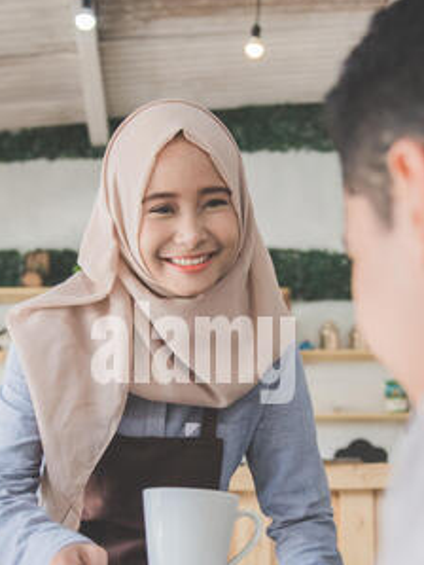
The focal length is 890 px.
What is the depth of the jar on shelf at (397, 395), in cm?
575.0
